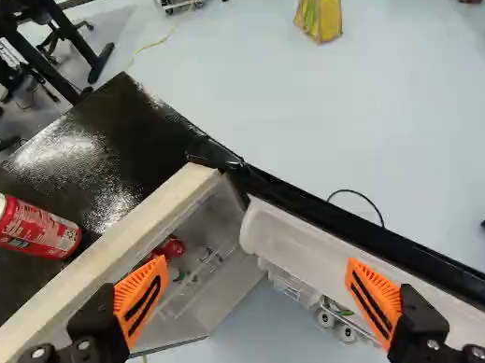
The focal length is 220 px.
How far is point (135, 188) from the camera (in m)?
0.361
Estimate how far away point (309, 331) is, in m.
0.929
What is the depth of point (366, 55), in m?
1.571
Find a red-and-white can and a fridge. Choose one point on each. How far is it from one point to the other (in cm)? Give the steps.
Red-and-white can: at (36, 230), depth ≈ 27.3 cm
Fridge: at (182, 192), depth ≈ 33.5 cm
Gap across the image ≈ 17.0 cm
Depth gap = 33.5 − 27.3 = 6.2 cm
Total distance = √(gap across the image² + depth gap²) = √(17.0² + 6.2²) = 18.1 cm
